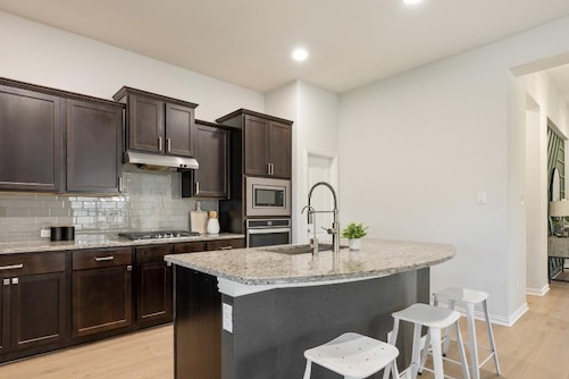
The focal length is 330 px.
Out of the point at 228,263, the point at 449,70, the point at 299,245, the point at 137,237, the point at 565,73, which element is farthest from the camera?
the point at 565,73

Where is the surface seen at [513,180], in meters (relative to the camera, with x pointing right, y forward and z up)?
(2.45, 3.67, 0.08)

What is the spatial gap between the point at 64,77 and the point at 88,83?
215 mm

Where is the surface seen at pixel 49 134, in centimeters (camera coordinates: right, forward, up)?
(-210, 295, 49)

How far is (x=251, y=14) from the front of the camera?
3173 mm

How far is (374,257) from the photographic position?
198 cm

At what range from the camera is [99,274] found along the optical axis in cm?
292

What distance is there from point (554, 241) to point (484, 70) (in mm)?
3485

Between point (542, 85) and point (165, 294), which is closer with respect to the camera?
point (165, 294)

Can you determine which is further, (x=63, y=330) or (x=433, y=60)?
(x=433, y=60)

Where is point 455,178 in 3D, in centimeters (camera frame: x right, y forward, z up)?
(197, 392, 11)

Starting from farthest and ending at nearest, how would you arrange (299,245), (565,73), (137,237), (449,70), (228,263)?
(565,73), (449,70), (137,237), (299,245), (228,263)

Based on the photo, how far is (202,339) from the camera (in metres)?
1.80

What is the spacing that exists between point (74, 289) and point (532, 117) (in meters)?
5.90

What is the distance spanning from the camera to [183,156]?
3.79 meters

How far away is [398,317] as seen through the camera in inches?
75.4

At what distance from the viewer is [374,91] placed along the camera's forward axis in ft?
15.9

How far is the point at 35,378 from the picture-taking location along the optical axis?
2286 mm

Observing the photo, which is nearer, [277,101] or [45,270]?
[45,270]

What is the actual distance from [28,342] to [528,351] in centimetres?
413

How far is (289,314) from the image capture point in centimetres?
173

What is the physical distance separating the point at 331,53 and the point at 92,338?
151 inches

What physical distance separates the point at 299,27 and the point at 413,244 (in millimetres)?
2344
